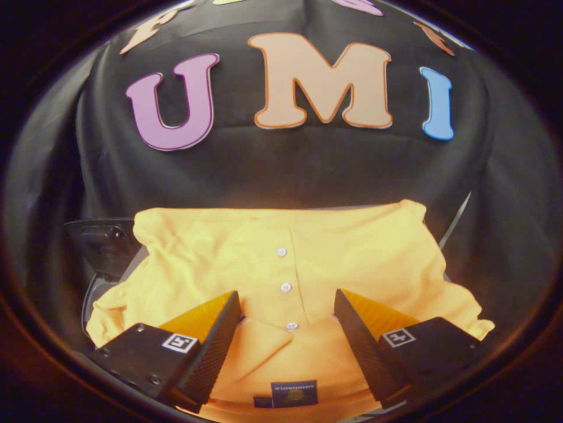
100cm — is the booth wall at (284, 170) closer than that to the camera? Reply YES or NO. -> YES
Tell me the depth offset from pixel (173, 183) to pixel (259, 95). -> -14.4cm
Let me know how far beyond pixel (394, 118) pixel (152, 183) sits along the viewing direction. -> 11.5cm
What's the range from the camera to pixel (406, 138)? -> 41.3cm
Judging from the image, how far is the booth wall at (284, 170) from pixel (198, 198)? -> 26.5cm
